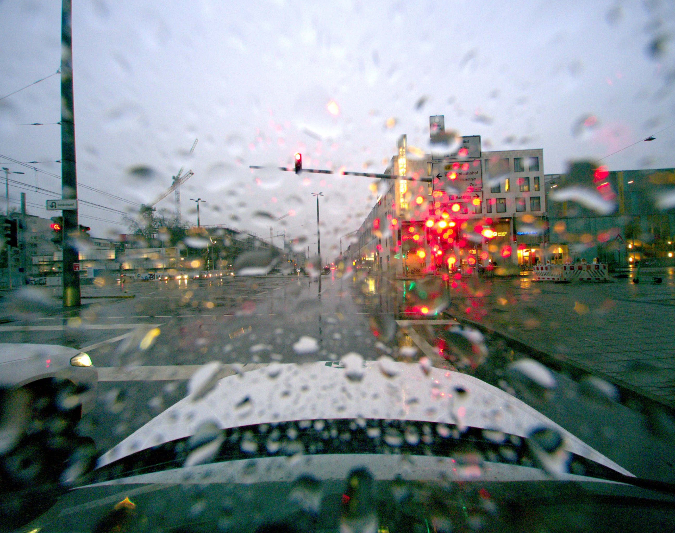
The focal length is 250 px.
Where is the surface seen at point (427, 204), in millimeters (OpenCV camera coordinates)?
(3648, -2551, 10802)

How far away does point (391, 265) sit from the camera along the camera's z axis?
5084 centimetres

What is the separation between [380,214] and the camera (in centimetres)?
5980

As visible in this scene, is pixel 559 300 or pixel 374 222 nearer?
pixel 559 300

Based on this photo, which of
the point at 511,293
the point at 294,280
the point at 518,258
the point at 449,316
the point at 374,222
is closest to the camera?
the point at 449,316

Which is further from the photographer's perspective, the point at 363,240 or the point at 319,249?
the point at 363,240

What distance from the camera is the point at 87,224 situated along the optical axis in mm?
10611

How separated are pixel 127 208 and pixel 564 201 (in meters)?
63.1

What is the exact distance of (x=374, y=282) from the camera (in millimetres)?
56816

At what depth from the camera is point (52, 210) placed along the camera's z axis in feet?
32.6

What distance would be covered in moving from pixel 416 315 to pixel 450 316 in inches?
39.5

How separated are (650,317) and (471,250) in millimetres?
48034

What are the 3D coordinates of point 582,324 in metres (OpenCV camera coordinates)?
(5.13, 1.26, 5.40)

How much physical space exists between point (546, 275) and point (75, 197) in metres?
24.6

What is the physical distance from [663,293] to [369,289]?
48712 mm

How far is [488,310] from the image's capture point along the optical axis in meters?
7.71

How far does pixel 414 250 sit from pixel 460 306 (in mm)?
43482

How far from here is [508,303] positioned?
8.77m

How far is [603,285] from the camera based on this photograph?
1191 centimetres

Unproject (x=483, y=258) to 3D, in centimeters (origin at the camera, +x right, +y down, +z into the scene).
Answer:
(2519, -108, 4489)

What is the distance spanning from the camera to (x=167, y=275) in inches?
2531

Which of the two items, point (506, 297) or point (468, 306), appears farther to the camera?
point (506, 297)

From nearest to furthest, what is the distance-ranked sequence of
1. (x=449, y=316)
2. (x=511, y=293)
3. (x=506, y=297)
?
(x=449, y=316) → (x=506, y=297) → (x=511, y=293)
